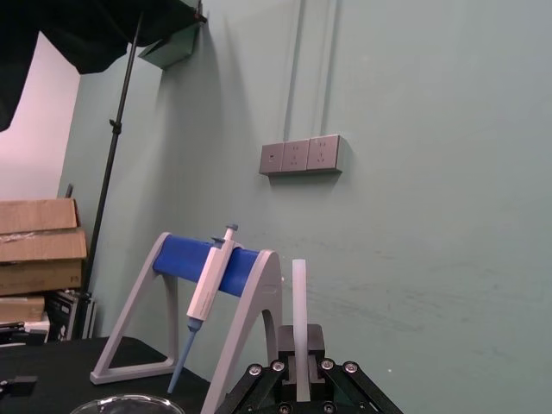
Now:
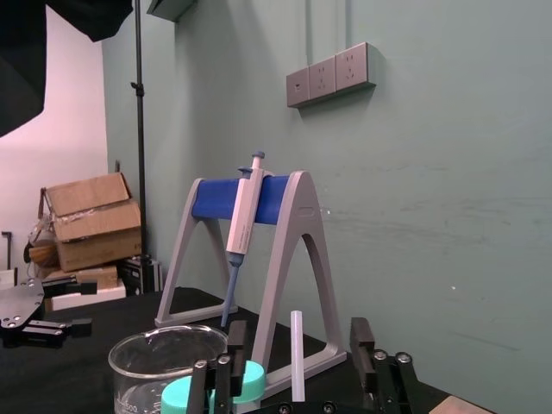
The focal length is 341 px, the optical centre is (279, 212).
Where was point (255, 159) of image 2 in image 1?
[229, 230]
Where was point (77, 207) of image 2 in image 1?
[15, 228]
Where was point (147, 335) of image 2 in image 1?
[101, 402]
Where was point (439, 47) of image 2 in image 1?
[398, 154]
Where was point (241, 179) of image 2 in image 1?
[213, 248]
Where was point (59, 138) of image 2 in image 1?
[11, 150]
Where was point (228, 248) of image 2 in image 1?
[189, 313]
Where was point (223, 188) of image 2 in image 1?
[191, 249]
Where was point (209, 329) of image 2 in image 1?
[168, 403]
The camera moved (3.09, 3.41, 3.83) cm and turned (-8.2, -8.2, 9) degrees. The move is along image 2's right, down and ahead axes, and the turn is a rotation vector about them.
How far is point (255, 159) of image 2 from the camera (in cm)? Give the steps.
In image 1: (229, 230)
Lens distortion: small
With the camera's turn undone = (229, 230) rotated by (8.2, 8.2, -9) degrees = (278, 185)
Parallax in y = 185 - 159 = 26 px
Pixels from centre = 185 - 212 = -27 px
Depth = (focal length * move down - pixels from centre * move ahead) / parallax = (341 * 3.41 - (-27) * 3.83) / 26 = (1162.81 - (-103.41)) / 26 = 1266.22 / 26 = 48.7 cm
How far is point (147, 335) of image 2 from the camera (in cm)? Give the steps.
In image 1: (101, 402)
Lens distortion: small
With the camera's turn undone = (101, 402) rotated by (8.2, 8.2, -9) degrees = (192, 353)
Parallax in x = 192 - 147 = 45 px
Pixels from centre = 192 - 279 = -87 px
Depth = (focal length * move right - pixels from centre * move ahead) / parallax = (341 * 3.09 - (-87) * 3.83) / 45 = (1053.69 - (-333.21)) / 45 = 1386.9 / 45 = 30.8 cm
